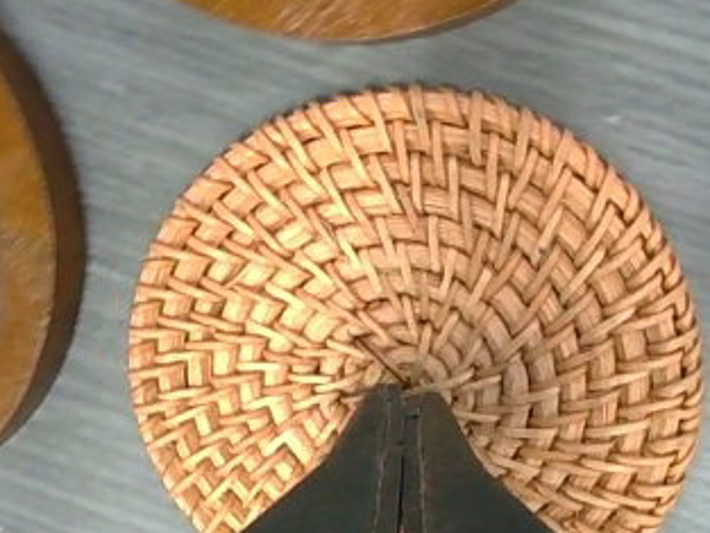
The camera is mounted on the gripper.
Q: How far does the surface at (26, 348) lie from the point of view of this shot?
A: 160mm
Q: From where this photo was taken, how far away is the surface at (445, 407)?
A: 133mm
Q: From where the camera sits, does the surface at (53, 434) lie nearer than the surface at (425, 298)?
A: no
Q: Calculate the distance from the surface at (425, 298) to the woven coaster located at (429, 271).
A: 5mm
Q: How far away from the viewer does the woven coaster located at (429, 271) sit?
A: 146mm
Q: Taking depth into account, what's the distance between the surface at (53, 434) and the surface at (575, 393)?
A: 99mm
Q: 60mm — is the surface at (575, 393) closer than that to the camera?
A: no
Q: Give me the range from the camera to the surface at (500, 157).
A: 142mm
